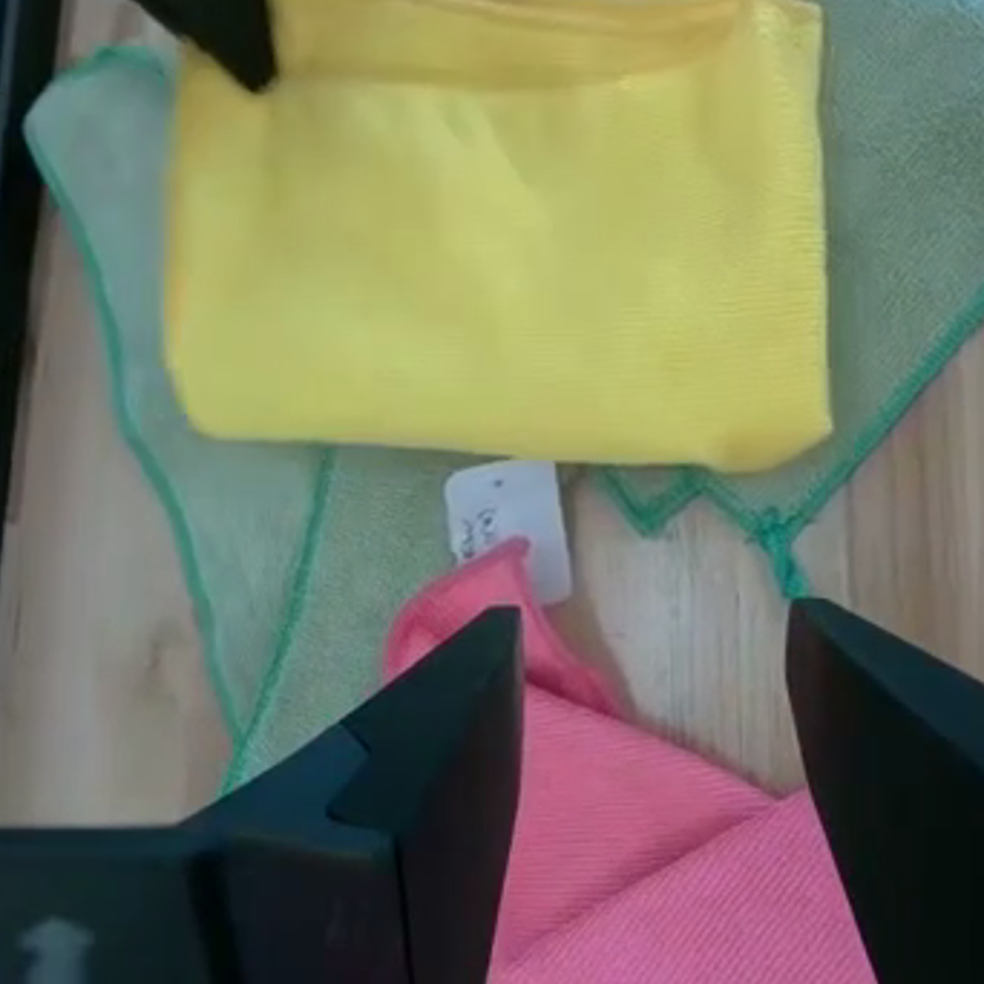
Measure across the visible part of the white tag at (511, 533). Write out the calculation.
True size: about 3.5 cm
Edge pixels: (453, 542), (561, 527)
Apparent size = sqrt((561 - 453)^2 + (542 - 527)^2) = 109 px
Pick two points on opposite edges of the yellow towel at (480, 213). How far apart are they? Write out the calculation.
True size: about 20.4 cm
Edge pixels: (167, 193), (822, 235)
Apparent size = sqrt((822 - 167)^2 + (235 - 193)^2) = 656 px
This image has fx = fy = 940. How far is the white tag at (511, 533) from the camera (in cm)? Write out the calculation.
Distance = focal length * true size / apparent size = 940 * 3.5 / 109 = 30.2 cm
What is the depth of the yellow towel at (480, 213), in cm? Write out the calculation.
Distance = focal length * true size / apparent size = 940 * 20.4 / 656 = 29.2 cm
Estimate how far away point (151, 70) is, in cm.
37.2
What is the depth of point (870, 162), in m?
0.279
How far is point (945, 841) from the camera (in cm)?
7.0
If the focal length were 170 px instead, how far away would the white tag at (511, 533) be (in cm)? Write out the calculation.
Distance = focal length * true size / apparent size = 170 * 3.5 / 109 = 5.5 cm
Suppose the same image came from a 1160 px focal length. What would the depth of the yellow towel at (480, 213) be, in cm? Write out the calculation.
Distance = focal length * true size / apparent size = 1160 * 20.4 / 656 = 36.1 cm
